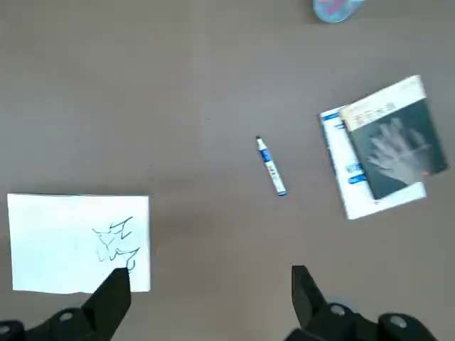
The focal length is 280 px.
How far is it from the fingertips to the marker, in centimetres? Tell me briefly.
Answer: About 43.7 centimetres.
